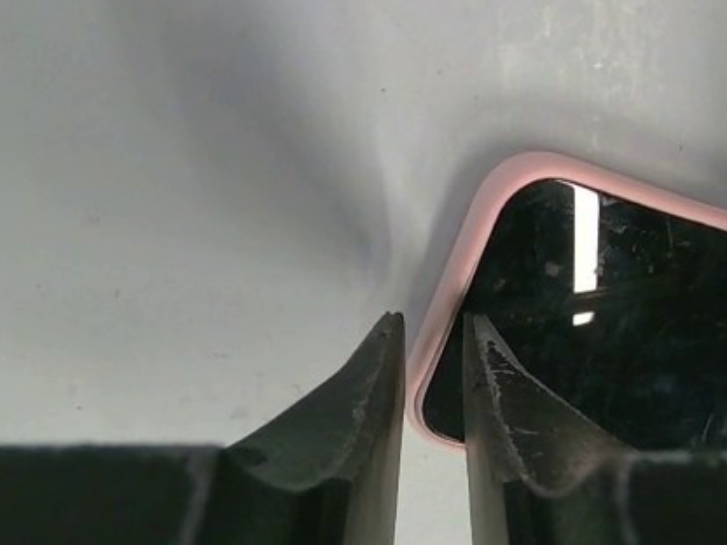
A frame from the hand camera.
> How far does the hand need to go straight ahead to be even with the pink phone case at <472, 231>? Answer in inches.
About 0.5 in
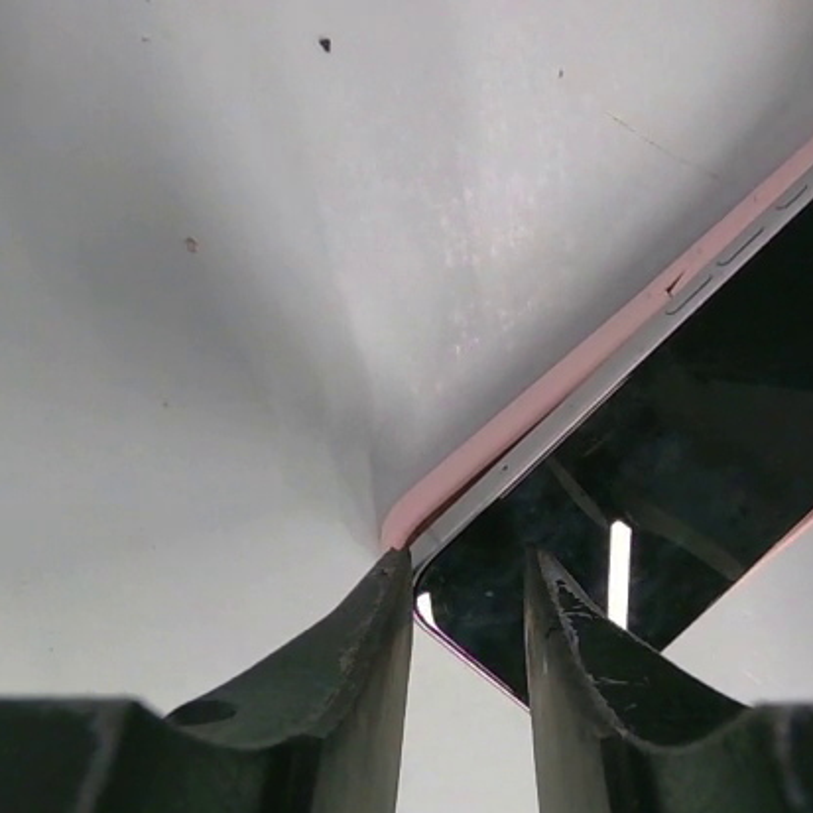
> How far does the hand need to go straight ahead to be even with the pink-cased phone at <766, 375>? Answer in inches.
About 1.7 in
